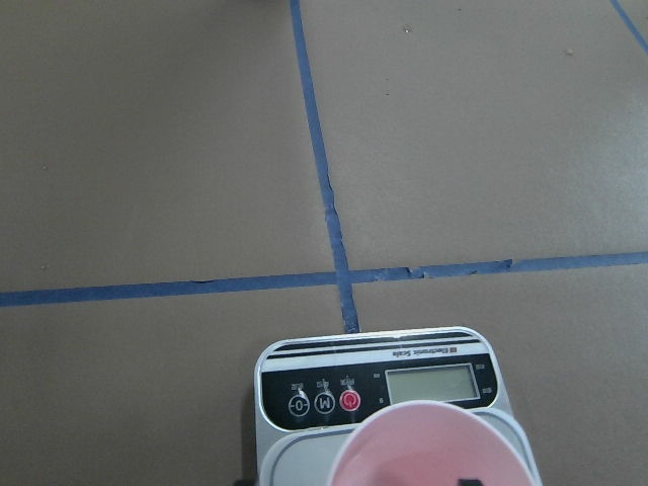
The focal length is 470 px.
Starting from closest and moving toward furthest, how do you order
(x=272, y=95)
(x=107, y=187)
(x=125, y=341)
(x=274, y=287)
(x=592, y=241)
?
1. (x=125, y=341)
2. (x=274, y=287)
3. (x=107, y=187)
4. (x=592, y=241)
5. (x=272, y=95)

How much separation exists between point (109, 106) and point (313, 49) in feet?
0.644

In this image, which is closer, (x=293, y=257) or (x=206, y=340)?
(x=206, y=340)

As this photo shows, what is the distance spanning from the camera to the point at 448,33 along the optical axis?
1.640 ft

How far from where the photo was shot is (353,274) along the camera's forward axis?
33.6cm

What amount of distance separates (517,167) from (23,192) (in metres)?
0.393

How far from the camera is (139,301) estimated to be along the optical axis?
0.306 m

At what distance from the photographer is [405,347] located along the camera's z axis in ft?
0.950

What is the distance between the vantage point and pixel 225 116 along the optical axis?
0.398 meters

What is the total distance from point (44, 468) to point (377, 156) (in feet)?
1.023

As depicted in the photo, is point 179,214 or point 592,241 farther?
point 592,241

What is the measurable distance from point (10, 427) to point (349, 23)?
449mm

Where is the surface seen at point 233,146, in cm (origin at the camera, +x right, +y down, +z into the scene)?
(-7.4, -8.1, 38.3)

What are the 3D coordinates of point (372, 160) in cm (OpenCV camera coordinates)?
(4.0, -7.1, 39.4)

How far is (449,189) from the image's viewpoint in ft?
1.275

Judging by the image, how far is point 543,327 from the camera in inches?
13.13

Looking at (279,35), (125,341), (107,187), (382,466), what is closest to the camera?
(382,466)

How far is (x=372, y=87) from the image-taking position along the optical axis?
1.448 feet

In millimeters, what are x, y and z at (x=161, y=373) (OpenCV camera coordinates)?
(-98, 77, 284)

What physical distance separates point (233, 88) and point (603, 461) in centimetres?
39.4

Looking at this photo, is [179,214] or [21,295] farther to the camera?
[179,214]

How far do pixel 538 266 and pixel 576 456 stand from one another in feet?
0.439

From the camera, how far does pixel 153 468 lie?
257mm
